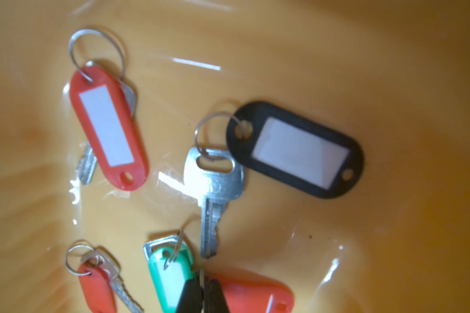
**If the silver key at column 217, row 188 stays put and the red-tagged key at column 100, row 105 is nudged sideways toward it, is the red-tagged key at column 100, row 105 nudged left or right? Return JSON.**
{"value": "right"}

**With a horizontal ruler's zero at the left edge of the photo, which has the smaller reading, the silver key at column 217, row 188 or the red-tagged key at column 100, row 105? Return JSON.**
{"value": "the red-tagged key"}

